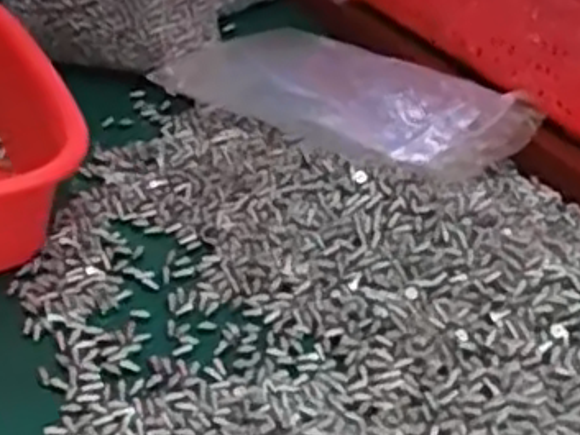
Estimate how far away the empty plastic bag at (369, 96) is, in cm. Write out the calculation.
Edge pixels: (188, 53), (518, 152)
Physical size ≈ 21.4 cm
Size in pixels = sqrt((518 - 188)^2 + (152 - 53)^2) = 345 px
Focal length ≈ 1020 px
Depth = focal length * physical size / size in pixels = 1020 * 21.4 / 345 = 63.3 cm
